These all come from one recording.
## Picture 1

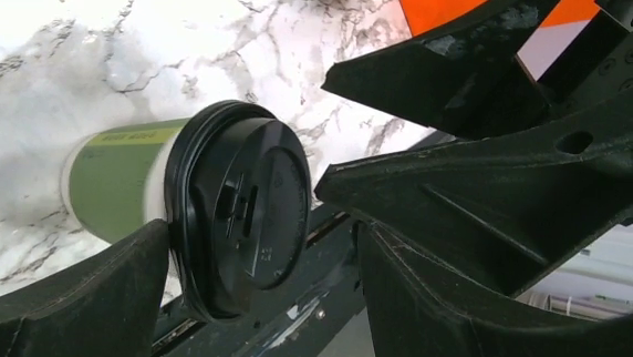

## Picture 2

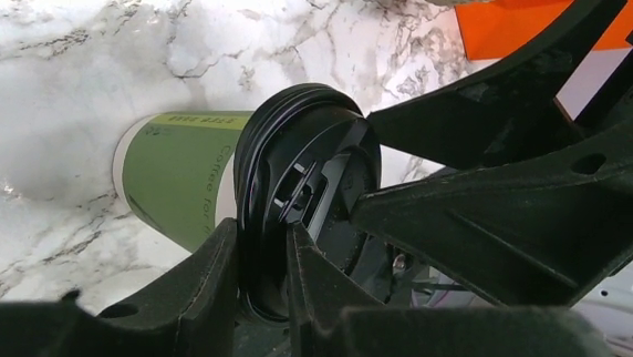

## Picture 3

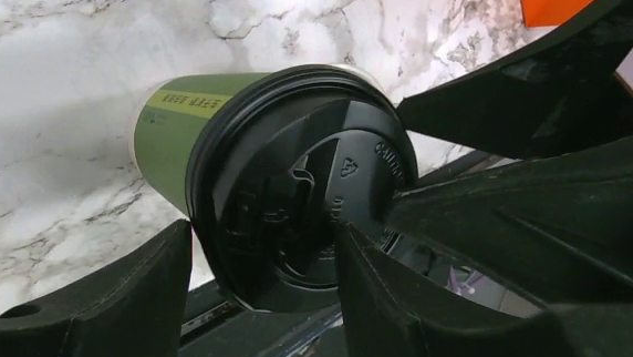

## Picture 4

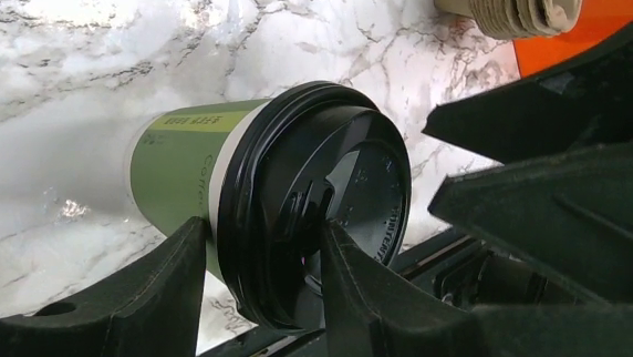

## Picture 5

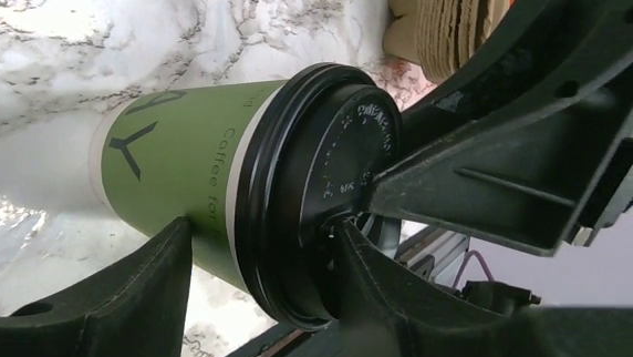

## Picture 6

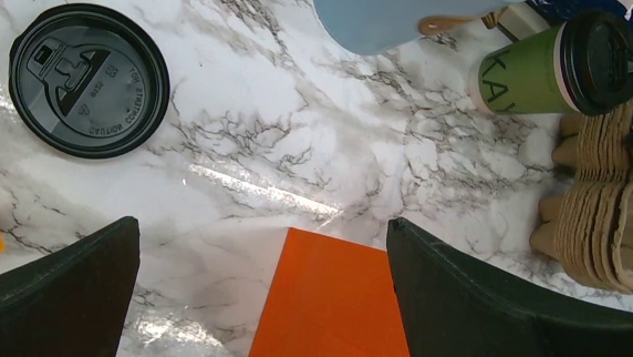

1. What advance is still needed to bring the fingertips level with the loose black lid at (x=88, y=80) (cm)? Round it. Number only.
14
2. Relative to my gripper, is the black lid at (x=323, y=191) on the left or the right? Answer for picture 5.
right
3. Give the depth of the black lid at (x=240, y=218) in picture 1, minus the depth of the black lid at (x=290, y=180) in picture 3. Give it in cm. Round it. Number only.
2
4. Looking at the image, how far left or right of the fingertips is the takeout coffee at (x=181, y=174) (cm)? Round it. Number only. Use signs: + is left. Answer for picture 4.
3
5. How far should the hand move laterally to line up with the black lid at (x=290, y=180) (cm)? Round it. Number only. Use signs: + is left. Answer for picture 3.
-1
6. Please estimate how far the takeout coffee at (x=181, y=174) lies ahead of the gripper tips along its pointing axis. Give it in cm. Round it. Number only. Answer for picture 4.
2
